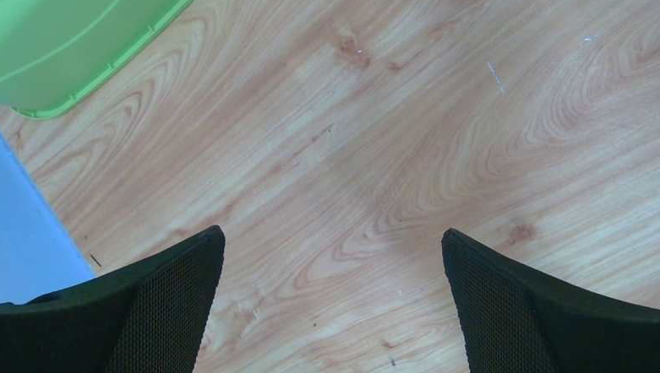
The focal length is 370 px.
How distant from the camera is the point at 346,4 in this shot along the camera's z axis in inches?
9.90

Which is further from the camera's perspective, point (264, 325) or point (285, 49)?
point (264, 325)

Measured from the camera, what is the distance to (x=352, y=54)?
0.838 feet

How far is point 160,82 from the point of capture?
0.302 m

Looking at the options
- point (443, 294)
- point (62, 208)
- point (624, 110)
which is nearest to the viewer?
point (624, 110)

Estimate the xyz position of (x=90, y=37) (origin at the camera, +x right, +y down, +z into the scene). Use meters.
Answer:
(-0.180, -0.112, 0.273)

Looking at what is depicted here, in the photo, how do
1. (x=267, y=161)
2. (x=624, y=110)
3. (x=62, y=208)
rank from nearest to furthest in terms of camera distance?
(x=624, y=110), (x=267, y=161), (x=62, y=208)

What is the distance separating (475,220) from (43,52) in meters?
0.333

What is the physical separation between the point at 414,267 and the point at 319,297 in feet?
0.264

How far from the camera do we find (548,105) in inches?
8.91

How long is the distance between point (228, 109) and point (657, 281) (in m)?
0.317

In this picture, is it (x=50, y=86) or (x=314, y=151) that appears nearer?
(x=314, y=151)

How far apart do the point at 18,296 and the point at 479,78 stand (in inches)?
17.90

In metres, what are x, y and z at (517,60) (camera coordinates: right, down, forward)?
(0.118, -0.080, 0.227)

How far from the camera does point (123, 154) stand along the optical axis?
324mm

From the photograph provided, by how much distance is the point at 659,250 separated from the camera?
0.727 feet

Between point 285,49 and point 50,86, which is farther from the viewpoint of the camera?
point 50,86

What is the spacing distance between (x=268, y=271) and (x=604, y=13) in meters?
0.288

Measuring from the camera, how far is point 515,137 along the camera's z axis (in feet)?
0.770

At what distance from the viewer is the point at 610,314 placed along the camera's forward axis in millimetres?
62

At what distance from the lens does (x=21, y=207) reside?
406 mm

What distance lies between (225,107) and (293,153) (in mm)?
67

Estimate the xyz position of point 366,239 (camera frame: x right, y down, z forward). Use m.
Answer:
(0.027, 0.040, 0.274)
